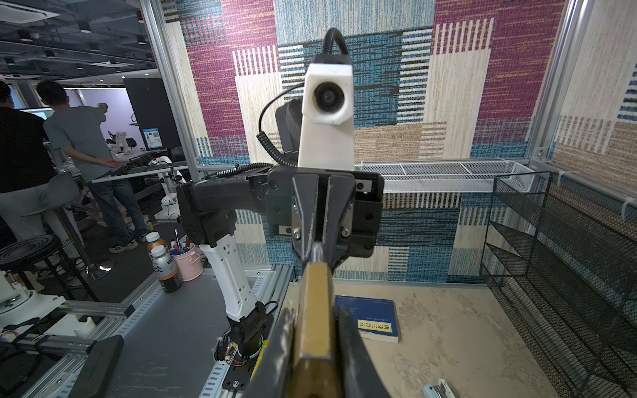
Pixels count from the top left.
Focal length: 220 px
Between the spot at pixel (164, 307) and the spot at pixel (347, 114), the one that lies farther from the camera is the spot at pixel (164, 307).
In the real scene, the spot at pixel (456, 265) and the spot at pixel (500, 97) are separated by 51 cm, point to point.
From the spot at pixel (248, 83) to the spot at pixel (455, 238) it is 81 cm.
From the spot at pixel (164, 307) to the spot at pixel (347, 114) it is 90 cm.
Of the spot at pixel (456, 265) and the spot at pixel (248, 83), nearest the camera position is the spot at pixel (248, 83).
The distance from the camera to the spot at pixel (455, 238) is 75 cm.
